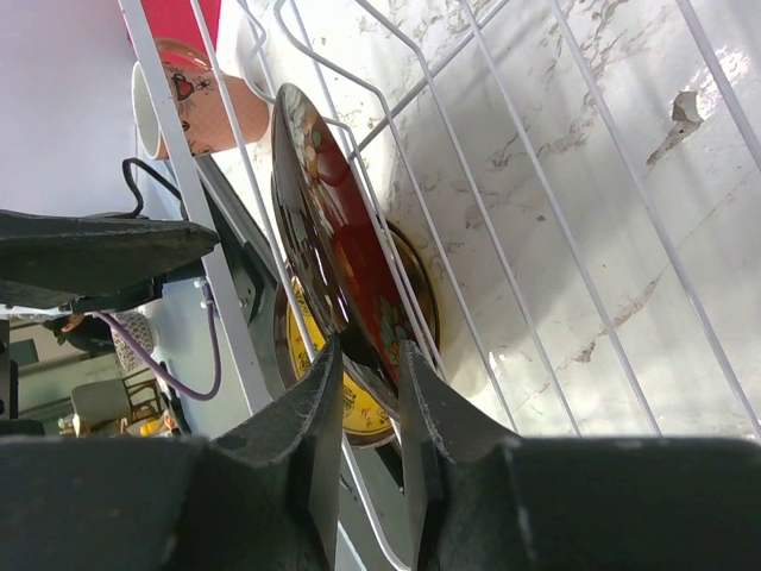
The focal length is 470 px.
<question>From the tips of the fingers, how far is it to the pinkish patterned mug at (196, 89), in cm?</question>
<answer>27.1</answer>
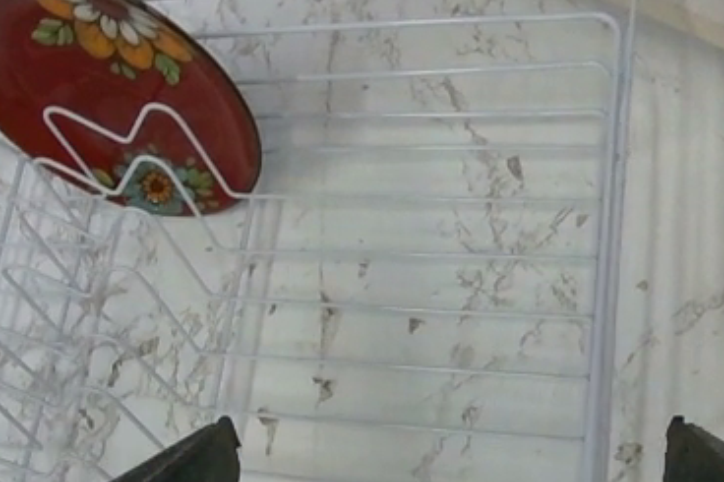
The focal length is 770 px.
<question>From the tips of the fingers, how far is it to the rack at (612, 256), in cm?</question>
<answer>25.9</answer>
